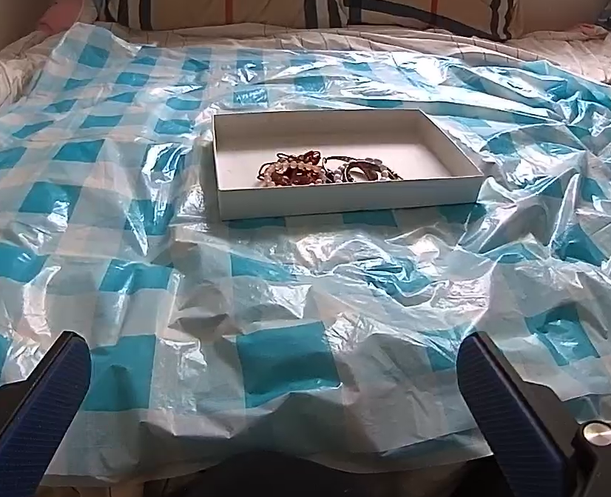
Q: Work out which of the surface at (257, 200) and the surface at (440, 481) is closer to the camera. Reply in plain English.
A: The nearer one is the surface at (440, 481).
Q: Is it the surface at (169, 303) or the surface at (152, 235) that's farther from the camera? Reply in plain English.
A: The surface at (152, 235) is more distant.
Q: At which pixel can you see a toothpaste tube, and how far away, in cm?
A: This photo doesn't show any toothpaste tube.
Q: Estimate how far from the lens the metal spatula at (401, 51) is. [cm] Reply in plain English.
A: I can't answer that: there isn't a metal spatula in the photo.
Q: Quick one: depth of the shallow white tray at (348, 200) (cm)? Reply in plain English.
A: About 46.0 centimeters.
Q: Quick check: how far is the blue-and-white checked plastic sheet at (140, 289) from the surface at (527, 204) (cm)? Reply in plain English.
A: Estimated: 39.7 centimeters.
